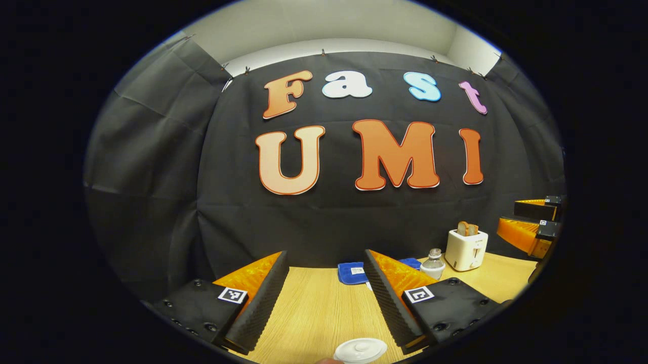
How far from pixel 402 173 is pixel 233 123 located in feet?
2.669

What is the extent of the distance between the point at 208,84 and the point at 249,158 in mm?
653

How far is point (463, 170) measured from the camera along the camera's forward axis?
504mm

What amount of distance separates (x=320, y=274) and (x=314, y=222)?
25.9 centimetres

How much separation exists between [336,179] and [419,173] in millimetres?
333

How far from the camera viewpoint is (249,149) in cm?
65.3

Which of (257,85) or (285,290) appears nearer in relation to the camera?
(285,290)

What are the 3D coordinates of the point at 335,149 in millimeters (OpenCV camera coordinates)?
(42, -159, 626)

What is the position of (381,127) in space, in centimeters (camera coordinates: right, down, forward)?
(23.0, -26.3, 59.2)

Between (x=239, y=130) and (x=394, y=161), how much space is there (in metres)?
0.705

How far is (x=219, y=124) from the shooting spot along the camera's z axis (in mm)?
650

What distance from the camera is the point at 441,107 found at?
0.555m

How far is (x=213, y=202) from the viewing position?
24.12 inches

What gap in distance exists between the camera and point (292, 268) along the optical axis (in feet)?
2.092

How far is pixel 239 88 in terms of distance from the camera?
26.66 inches

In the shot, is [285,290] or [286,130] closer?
[285,290]

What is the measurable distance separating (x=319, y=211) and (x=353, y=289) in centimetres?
36.6

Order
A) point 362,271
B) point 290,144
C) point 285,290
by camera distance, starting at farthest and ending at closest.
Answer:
point 290,144 → point 362,271 → point 285,290

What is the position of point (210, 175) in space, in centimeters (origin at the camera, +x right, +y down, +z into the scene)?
(-53.5, -4.8, 62.1)

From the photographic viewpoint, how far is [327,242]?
624 mm

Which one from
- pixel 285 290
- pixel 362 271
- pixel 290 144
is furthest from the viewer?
pixel 290 144

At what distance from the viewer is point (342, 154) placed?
24.42 inches

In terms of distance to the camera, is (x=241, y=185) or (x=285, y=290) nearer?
(x=285, y=290)
